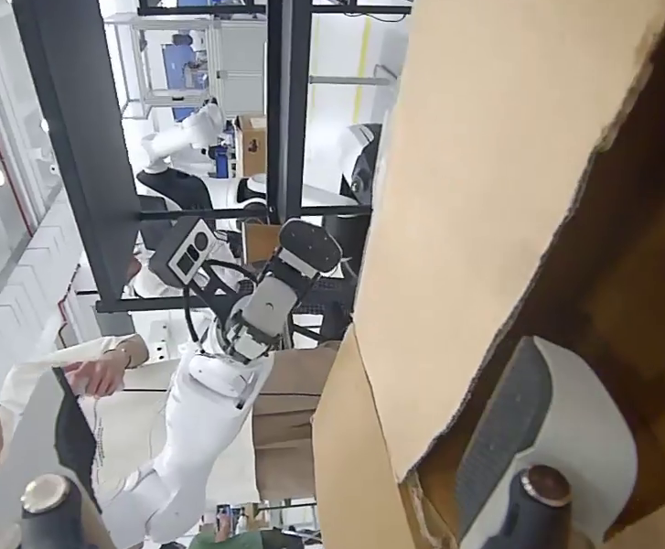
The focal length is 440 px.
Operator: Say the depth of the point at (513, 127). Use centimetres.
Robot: Roughly 12.5 cm from the viewpoint.
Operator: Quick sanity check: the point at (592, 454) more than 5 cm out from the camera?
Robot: yes
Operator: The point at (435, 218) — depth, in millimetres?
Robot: About 175 mm.
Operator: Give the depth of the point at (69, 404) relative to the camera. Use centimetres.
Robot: It's about 9.8 cm away.
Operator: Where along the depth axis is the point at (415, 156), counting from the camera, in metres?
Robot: Maybe 0.190 m.
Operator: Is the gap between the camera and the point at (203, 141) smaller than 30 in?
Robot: no
